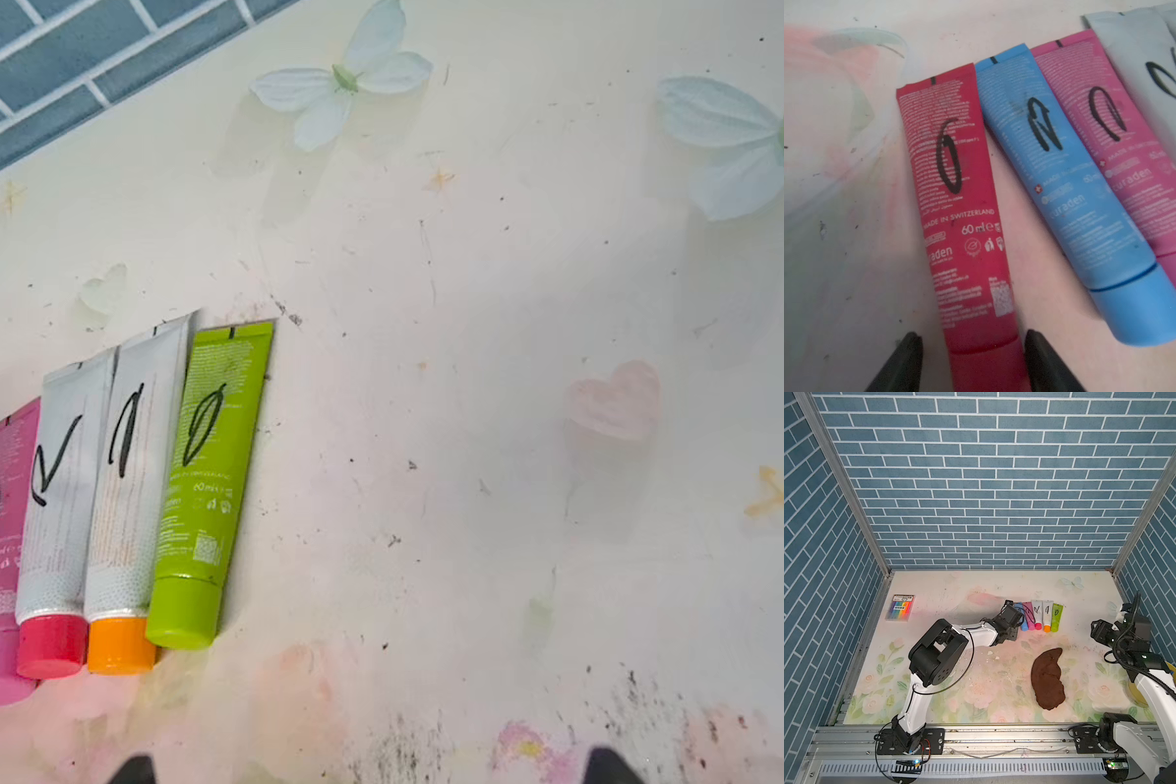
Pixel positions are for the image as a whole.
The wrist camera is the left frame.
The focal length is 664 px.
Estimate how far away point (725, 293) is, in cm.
28.3
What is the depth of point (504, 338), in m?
0.308
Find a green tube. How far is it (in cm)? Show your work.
Pixel: (210, 483)
Edge pixels: (177, 650), (235, 325)
Size in the image = sqrt((235 - 177)^2 + (650 - 325)^2) = 330 px
Actual size: about 15.3 cm
Depth = focal length * actual size / size in the image = 664 * 15.3 / 330 = 30.8 cm
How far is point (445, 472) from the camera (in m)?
0.292
